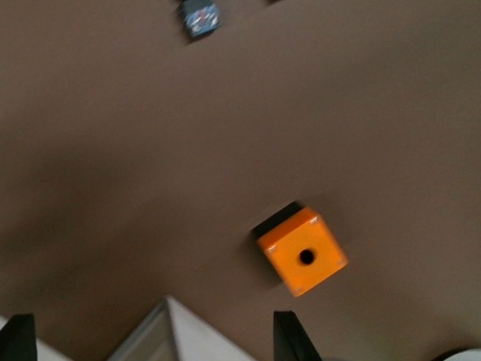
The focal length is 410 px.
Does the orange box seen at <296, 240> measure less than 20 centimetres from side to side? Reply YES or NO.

YES

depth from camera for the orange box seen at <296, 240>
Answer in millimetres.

About 472 millimetres from the camera.

